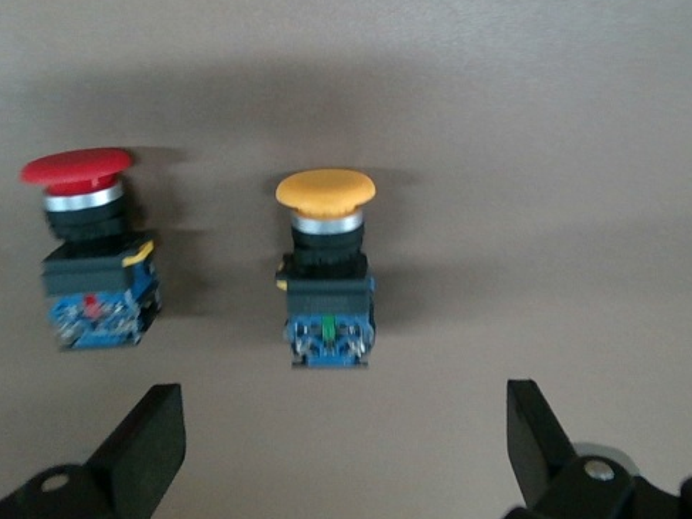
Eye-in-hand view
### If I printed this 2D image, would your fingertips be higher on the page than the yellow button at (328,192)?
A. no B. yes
A

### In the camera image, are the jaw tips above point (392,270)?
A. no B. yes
A

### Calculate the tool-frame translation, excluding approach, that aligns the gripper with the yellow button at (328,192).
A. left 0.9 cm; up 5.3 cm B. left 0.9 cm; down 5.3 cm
A

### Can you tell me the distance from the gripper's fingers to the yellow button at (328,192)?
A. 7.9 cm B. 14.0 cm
A

